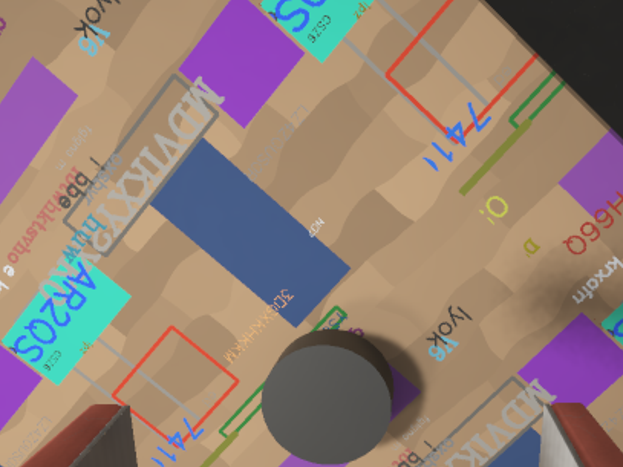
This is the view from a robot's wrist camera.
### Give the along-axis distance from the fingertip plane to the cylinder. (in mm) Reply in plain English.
The forward offset of the cylinder from the gripper's fingertips along the tool axis is 117mm.

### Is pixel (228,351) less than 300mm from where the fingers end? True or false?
true

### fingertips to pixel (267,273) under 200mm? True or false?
true

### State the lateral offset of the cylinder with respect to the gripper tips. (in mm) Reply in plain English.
To line the gripper up with the cylinder, it needs to move 15mm left.

